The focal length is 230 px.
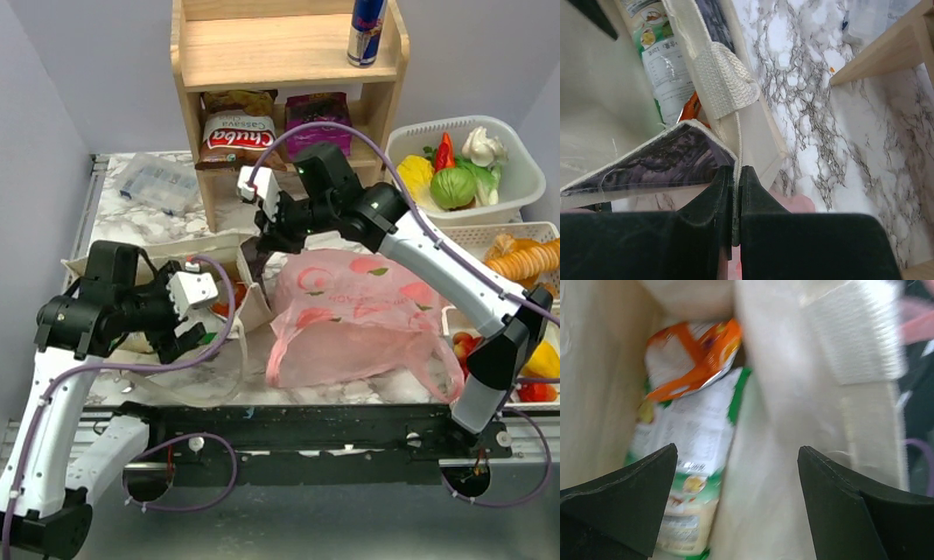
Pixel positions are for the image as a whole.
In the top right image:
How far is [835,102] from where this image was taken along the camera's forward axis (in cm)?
44.9

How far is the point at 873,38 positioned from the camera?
43.9 cm

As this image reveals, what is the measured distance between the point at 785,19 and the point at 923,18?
0.273 m

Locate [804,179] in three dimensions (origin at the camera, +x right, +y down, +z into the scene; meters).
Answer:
(0.104, 0.071, 0.426)

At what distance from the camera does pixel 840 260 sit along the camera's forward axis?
0.030m

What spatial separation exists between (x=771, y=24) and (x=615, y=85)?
0.310 m

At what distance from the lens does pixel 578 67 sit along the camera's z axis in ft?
0.969

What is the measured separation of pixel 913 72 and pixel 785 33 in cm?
27.9

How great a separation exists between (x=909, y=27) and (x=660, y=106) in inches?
13.16

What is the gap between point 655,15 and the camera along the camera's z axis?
0.325 m

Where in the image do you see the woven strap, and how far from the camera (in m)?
(727, 82), 0.125 m

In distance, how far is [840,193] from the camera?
42.9cm

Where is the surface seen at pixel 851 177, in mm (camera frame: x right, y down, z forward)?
(196, 70, 435)

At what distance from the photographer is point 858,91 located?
456 millimetres

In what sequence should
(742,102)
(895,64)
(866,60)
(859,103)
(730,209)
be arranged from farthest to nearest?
(859,103) > (895,64) > (866,60) > (742,102) > (730,209)

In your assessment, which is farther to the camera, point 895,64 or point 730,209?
point 895,64

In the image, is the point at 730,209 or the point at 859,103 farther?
the point at 859,103

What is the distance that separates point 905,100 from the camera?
1.521 ft
